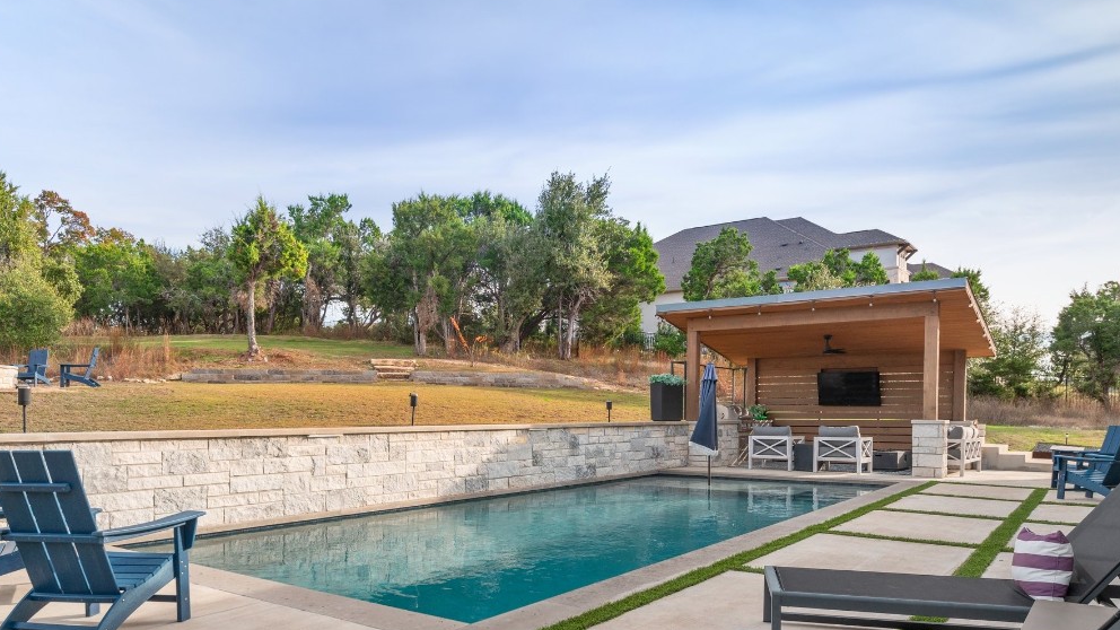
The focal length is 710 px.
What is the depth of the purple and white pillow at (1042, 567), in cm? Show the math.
Edge pixels: (1042, 533), (1042, 599)
Physical size ~ 27.7 cm
Apparent size = 599 - 533 = 66 px
Distance = focal length * physical size / apparent size = 710 * 27.7 / 66 = 298.0 cm
